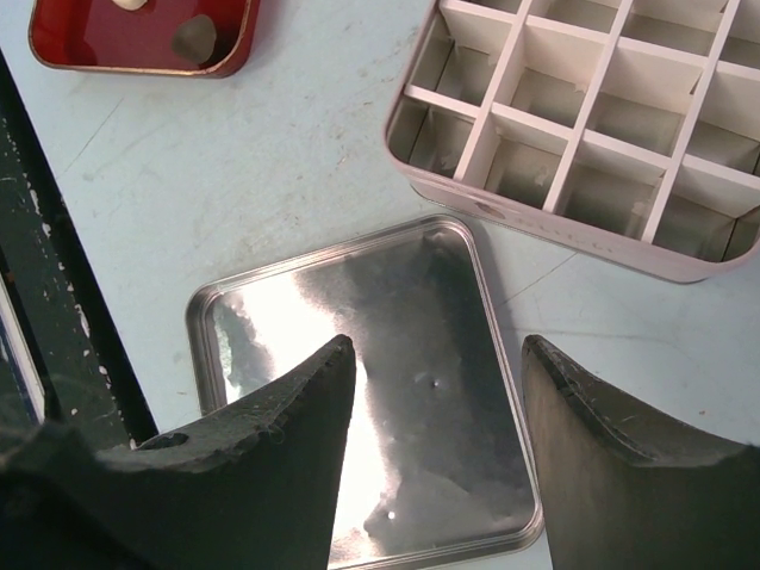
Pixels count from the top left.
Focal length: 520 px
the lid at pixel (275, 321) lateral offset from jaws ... 9.9 cm to the left
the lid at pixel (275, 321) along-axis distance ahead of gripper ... 10.2 cm
